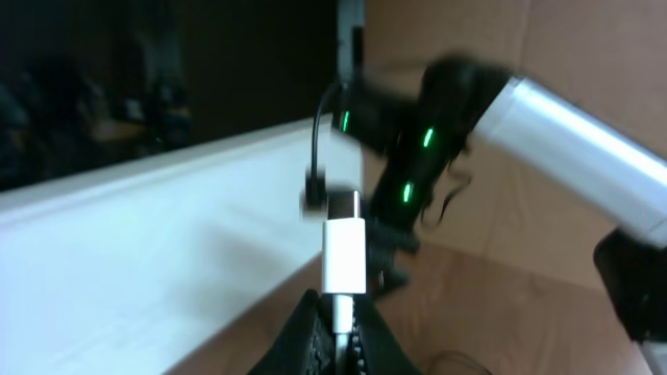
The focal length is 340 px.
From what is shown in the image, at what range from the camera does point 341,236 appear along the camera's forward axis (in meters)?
0.095

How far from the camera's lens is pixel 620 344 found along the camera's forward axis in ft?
2.289

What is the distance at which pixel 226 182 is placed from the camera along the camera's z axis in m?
0.650

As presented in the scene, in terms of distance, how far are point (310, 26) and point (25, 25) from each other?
0.680 meters

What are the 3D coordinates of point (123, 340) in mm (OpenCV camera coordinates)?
(-341, 244, 537)

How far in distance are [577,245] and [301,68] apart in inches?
35.49

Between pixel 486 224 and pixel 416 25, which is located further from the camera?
pixel 486 224

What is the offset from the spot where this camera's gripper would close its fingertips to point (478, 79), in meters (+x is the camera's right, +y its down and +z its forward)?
(0.118, -0.123, 0.181)

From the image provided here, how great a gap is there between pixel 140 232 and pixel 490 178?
32.52 inches

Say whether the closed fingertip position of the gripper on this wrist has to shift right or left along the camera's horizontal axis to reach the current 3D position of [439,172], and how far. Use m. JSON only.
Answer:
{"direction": "right", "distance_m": 0.101}

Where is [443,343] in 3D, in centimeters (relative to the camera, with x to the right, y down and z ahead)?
(22.1, 32.0, 69.3)

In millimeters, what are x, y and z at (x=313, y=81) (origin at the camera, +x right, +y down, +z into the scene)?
(-72, -334, 1064)

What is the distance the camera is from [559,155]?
27.5 centimetres

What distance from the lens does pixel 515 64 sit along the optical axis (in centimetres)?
79.9

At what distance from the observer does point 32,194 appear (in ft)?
1.398

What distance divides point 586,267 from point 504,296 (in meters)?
0.231

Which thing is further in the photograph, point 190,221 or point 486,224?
point 486,224

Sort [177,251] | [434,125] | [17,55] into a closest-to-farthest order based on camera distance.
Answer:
[434,125] → [177,251] → [17,55]

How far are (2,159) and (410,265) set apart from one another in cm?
101.8

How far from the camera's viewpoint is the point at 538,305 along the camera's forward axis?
803 millimetres

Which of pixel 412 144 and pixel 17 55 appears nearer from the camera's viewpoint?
pixel 412 144

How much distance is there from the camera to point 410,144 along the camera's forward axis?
32.3 centimetres

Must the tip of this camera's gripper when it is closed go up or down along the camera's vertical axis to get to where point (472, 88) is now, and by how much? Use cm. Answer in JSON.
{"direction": "up", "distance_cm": 11.6}

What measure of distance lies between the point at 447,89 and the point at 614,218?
178 millimetres

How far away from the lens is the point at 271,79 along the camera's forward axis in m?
1.009

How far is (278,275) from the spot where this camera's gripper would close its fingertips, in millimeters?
796

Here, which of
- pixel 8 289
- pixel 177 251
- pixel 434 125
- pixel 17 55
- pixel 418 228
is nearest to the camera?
pixel 434 125
